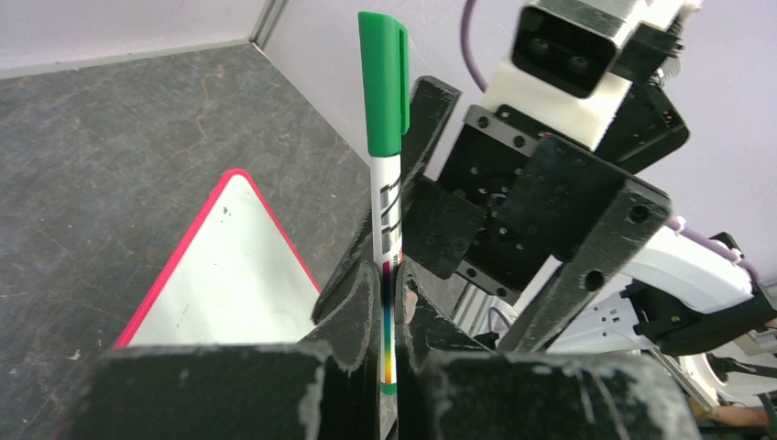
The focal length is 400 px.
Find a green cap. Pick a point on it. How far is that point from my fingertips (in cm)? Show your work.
Where the fingertips would meet: pixel (389, 270), depth: about 14.9 cm
Green cap: pixel (381, 31), depth: about 11.2 cm
Forward = object depth - fingertip depth = 11.2 - 14.9 = -3.7 cm
Right of the fingertips: about -0.2 cm
Down from the fingertips: about -7.2 cm
Straight-line distance = sqrt(forward^2 + right^2 + down^2) = sqrt((-3.7)^2 + (-0.2)^2 + (-7.2)^2) = 8.1 cm
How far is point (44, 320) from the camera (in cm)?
40.7
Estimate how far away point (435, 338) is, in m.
0.081
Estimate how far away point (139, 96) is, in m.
0.614
